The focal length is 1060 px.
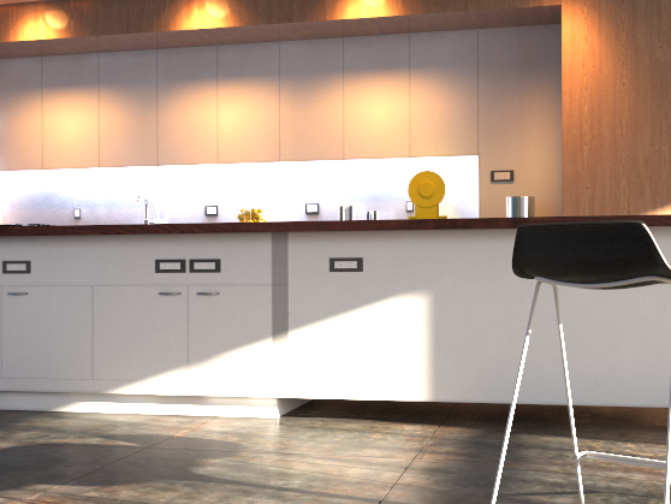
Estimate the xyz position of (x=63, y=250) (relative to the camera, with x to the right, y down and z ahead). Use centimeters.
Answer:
(-140, -1, 542)

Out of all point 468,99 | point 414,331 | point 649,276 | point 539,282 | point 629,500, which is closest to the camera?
point 649,276

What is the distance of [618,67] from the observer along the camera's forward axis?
6917 mm

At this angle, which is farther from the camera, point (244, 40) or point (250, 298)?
point (244, 40)

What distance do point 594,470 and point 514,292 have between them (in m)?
1.24

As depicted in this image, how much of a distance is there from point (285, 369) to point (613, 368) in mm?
1527

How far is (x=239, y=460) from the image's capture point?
160 inches

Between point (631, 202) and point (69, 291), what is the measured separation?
3606 mm

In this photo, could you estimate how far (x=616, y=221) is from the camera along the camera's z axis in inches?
88.3

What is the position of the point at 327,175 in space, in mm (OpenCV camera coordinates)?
(-63, -583, 8104)

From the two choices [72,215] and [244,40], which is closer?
[244,40]

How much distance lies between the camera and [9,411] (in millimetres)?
5447

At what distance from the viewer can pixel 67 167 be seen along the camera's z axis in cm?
829

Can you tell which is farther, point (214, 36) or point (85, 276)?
point (214, 36)

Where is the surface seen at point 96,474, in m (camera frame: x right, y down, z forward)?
(-0.85, 0.80, 3.76)

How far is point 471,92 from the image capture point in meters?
7.66

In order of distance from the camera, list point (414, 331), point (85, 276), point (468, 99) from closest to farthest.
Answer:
point (414, 331), point (85, 276), point (468, 99)

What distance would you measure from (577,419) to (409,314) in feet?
3.23

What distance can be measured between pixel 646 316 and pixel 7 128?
551 cm

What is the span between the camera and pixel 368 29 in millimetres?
7616

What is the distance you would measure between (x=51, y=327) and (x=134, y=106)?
10.3 ft

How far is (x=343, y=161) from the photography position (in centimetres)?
808

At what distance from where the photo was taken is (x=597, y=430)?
4.86 m
